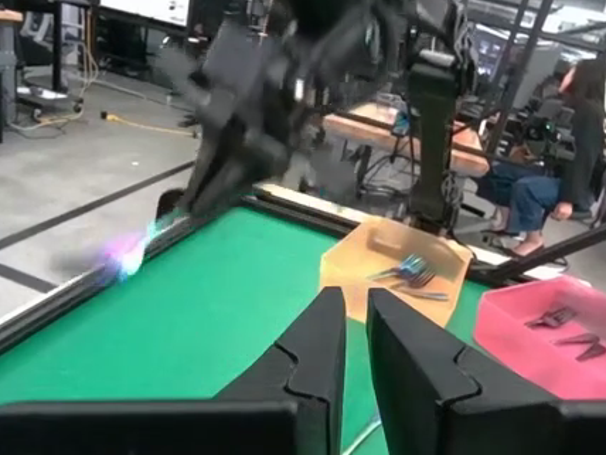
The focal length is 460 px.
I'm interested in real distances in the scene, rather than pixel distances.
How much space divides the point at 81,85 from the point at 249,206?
15.609 feet

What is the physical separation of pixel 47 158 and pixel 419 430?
11.490ft

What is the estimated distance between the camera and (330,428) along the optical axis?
5.8cm

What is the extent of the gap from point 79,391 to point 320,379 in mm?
431

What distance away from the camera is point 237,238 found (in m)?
0.769

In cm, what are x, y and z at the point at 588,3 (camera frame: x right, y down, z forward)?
(264.0, -207.0, 414.3)

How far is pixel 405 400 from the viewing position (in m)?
0.074

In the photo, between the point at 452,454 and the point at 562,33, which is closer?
the point at 452,454

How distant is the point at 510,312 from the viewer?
68.4 cm

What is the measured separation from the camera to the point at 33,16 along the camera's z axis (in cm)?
381.5

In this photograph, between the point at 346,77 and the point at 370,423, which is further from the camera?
the point at 370,423

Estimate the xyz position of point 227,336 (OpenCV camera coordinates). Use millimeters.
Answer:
(-88, 127, 536)

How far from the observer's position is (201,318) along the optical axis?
21.94 inches

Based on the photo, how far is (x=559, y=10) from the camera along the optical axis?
4.271 m

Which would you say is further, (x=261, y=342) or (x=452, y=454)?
(x=261, y=342)

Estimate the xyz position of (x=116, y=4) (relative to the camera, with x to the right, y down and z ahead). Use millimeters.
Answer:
(-2089, -2497, 5168)

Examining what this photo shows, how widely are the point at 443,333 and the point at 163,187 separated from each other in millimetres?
3102

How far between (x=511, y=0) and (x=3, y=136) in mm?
4092

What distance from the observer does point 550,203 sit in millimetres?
2359

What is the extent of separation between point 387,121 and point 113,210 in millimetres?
1582

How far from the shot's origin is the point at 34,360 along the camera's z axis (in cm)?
44.2

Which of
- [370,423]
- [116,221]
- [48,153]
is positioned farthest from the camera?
[48,153]

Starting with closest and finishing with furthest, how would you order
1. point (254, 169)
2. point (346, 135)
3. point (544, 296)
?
point (254, 169)
point (544, 296)
point (346, 135)
